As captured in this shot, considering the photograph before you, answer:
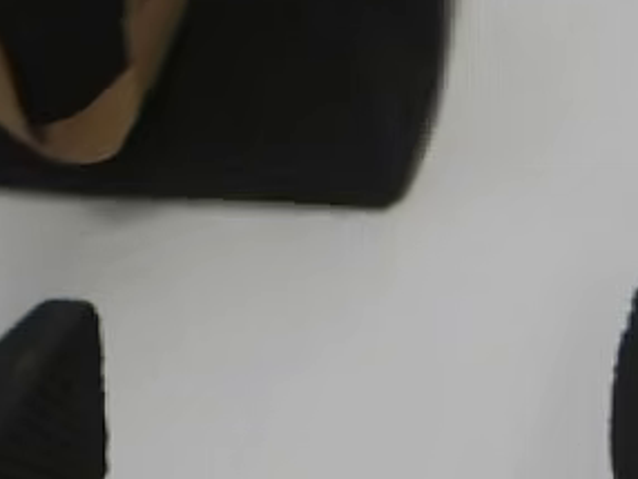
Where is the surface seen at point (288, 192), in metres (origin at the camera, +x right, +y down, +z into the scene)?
(-0.013, -0.020, 0.458)

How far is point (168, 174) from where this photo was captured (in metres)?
0.466

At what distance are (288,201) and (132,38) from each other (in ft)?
0.335

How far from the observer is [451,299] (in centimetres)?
42.3

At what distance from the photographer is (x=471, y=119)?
1.552ft

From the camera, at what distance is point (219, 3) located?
396 millimetres

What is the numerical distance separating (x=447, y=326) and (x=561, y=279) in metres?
0.047

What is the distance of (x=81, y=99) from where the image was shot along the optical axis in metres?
0.445

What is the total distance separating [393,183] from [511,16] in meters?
0.115

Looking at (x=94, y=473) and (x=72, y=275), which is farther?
(x=72, y=275)

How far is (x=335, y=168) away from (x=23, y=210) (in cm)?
15.0

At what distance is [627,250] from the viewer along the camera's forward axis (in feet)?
1.370

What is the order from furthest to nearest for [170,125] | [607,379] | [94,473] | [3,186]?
[3,186] → [170,125] → [607,379] → [94,473]

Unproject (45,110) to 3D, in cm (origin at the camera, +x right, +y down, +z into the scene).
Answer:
(-11.1, -5.3, 45.1)

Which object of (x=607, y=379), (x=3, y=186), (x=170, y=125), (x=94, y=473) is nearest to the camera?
(x=94, y=473)

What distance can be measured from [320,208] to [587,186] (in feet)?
0.365

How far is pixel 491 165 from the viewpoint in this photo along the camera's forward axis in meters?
0.455

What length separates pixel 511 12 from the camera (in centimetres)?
50.4

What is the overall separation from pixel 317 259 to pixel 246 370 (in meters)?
0.055

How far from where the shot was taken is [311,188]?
453 millimetres

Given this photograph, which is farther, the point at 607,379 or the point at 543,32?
the point at 543,32

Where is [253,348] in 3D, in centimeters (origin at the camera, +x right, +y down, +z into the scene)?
(-2.5, 4.2, 43.0)

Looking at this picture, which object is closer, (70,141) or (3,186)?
(70,141)
